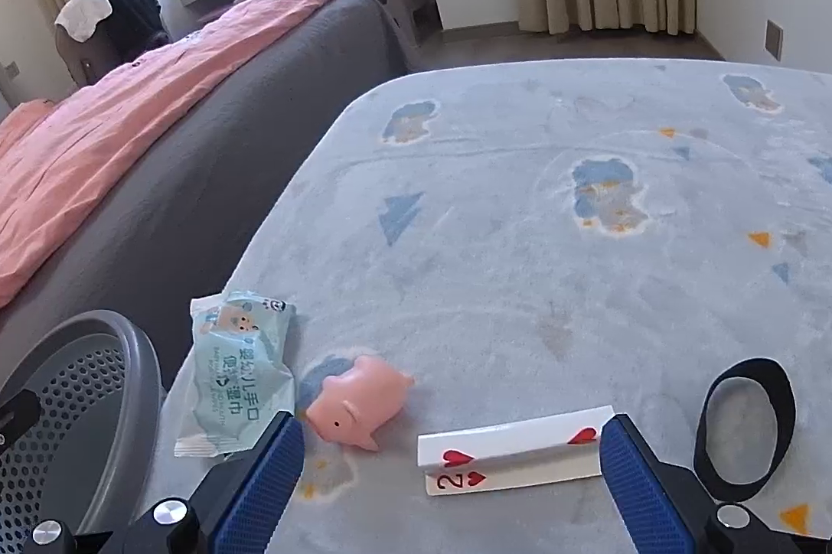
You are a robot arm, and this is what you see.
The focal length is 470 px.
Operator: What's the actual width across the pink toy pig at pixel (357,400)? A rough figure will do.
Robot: 3 centimetres
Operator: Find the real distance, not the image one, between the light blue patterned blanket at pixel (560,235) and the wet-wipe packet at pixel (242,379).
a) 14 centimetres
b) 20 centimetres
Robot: b)
